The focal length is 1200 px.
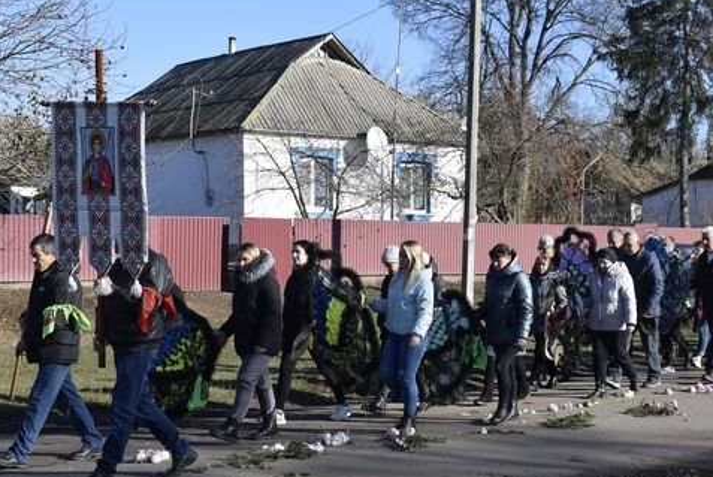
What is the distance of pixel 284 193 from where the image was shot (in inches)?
1428

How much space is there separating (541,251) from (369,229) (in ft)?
56.6

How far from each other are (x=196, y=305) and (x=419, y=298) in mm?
13795

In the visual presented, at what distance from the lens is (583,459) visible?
9990 millimetres

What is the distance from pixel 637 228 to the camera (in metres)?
36.1

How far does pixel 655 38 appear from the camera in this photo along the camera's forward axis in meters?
43.8

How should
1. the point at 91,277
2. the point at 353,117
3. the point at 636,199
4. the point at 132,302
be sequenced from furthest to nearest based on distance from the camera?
the point at 636,199, the point at 353,117, the point at 91,277, the point at 132,302

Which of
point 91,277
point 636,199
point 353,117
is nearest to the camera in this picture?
point 91,277

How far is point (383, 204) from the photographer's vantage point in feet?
123

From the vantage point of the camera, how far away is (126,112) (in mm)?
10104

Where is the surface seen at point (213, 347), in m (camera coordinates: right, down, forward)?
(-1.36, 1.04, 11.34)

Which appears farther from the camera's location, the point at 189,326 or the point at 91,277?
the point at 91,277

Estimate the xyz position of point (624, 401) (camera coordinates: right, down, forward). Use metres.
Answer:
(2.99, 1.82, 13.39)

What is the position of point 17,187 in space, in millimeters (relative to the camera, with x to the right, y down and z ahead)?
(-6525, -977, 22925)

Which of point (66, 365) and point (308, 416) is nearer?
point (66, 365)

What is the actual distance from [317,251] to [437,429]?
210 centimetres

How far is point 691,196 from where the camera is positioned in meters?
62.2

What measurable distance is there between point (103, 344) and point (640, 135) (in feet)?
125

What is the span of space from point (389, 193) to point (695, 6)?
47.0 feet

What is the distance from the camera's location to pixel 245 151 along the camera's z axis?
35279mm

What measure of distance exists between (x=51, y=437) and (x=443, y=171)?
1172 inches

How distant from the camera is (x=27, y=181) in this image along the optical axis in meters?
22.7

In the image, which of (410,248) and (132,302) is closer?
(132,302)
